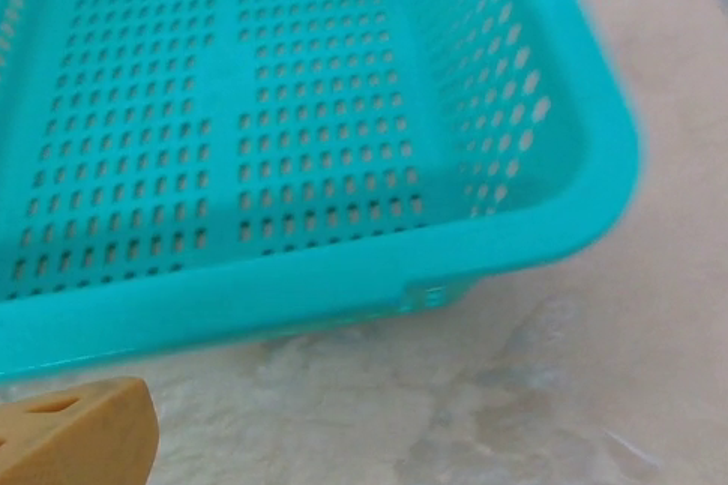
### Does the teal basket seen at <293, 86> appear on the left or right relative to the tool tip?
left

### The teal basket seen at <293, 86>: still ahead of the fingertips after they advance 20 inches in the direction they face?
Nope.

